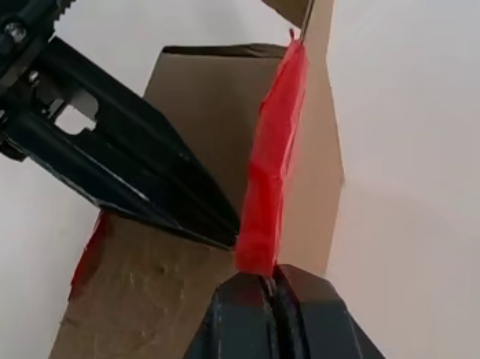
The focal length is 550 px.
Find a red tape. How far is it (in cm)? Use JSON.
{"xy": [271, 165], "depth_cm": 9.5}
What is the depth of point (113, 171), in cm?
14.7
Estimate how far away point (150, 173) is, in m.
0.15
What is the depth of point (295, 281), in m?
0.09
